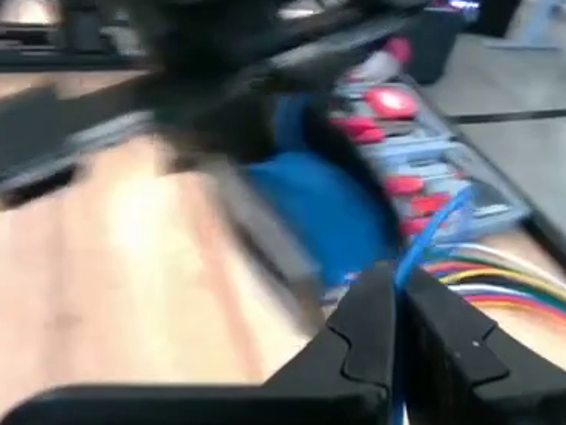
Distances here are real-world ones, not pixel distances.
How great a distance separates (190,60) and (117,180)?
12.05 inches

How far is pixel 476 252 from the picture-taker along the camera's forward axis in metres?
0.446

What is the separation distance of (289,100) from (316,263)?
0.207ft

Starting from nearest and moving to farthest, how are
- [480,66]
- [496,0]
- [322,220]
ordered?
1. [322,220]
2. [480,66]
3. [496,0]

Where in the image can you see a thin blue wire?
[430, 232]

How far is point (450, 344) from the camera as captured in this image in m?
0.066

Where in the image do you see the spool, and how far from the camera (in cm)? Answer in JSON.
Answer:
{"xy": [318, 227], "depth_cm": 14.4}

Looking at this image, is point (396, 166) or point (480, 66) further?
point (480, 66)

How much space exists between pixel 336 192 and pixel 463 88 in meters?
2.672

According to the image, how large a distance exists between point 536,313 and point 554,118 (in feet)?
8.138

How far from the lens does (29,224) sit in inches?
15.84

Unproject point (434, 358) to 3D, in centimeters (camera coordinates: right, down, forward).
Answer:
(2.2, 2.1, 7.1)

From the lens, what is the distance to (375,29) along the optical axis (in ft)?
0.657

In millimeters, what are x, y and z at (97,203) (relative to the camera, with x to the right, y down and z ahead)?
(-150, -8, 429)

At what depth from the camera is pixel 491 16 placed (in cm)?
311.3

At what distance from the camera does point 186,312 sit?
1.195 feet

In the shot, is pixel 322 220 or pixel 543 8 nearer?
pixel 322 220

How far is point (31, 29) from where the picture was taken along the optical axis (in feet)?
1.875

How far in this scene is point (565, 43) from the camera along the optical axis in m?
3.389
